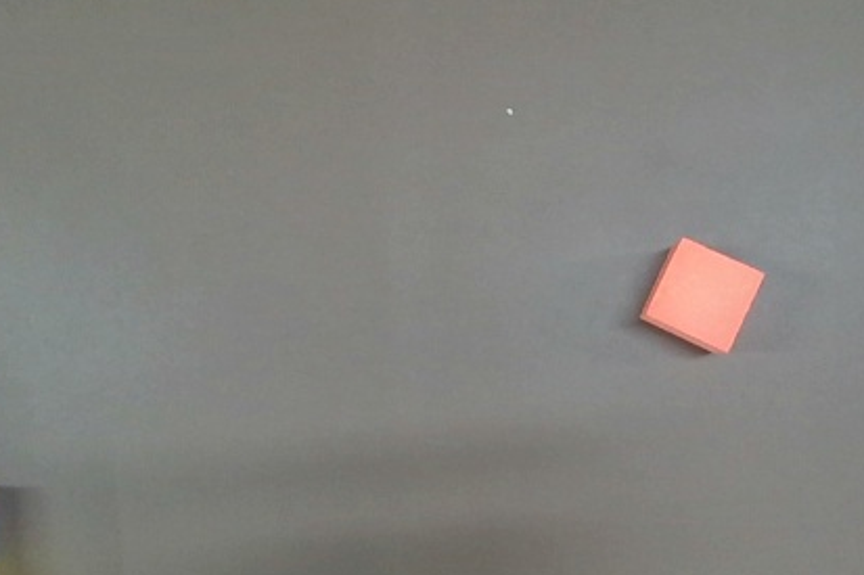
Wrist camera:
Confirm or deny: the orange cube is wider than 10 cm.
nope
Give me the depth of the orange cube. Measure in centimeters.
55.1
